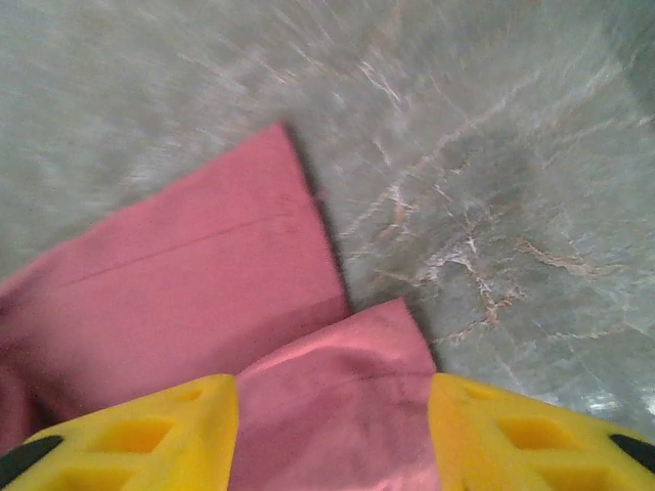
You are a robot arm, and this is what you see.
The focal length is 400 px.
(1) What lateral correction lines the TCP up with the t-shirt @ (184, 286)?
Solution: left 69 millimetres
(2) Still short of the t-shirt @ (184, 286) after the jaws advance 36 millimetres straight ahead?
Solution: yes
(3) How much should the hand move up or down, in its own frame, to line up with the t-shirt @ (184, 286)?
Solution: down 27 millimetres
